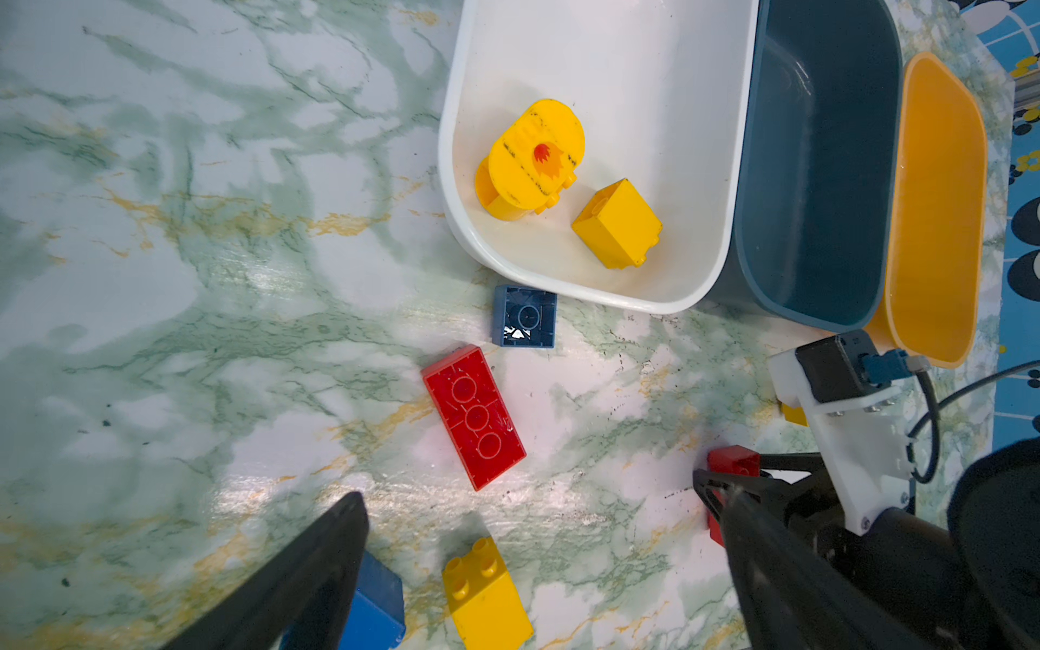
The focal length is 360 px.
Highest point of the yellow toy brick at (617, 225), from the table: 34 mm
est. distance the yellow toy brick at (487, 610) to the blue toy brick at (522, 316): 142 mm
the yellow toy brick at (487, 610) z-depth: 184 mm
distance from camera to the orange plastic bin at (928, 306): 367 mm
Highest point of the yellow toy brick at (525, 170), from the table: 35 mm
